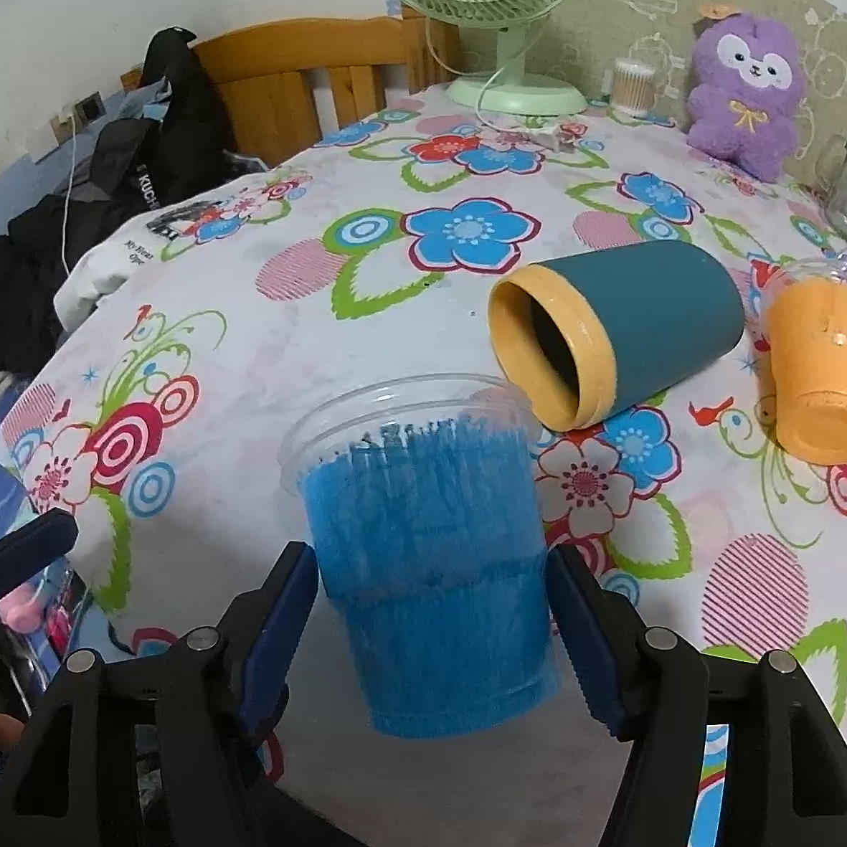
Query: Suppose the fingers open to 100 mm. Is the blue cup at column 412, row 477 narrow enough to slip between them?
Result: yes
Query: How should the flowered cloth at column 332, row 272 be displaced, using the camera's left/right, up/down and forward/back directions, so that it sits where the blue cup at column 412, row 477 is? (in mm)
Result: right by 53, down by 104, back by 144
